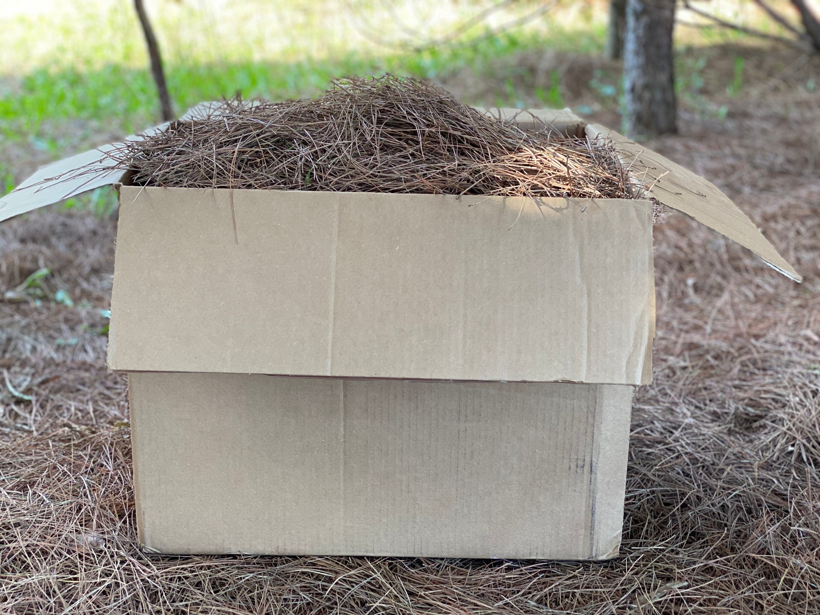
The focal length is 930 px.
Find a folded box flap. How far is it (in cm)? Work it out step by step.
Position in the image: (383, 284)
Edge pixels: (116, 280), (653, 293)
Size in the image = √((653 - 116)² + (293 - 280)²) = 537 px
True size ≈ 48.0 cm
Depth = focal length · true size / size in the image = 930 · 48.0 / 537 = 83.1 cm
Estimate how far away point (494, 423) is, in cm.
91.1
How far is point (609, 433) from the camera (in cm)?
91.4
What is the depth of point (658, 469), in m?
1.09
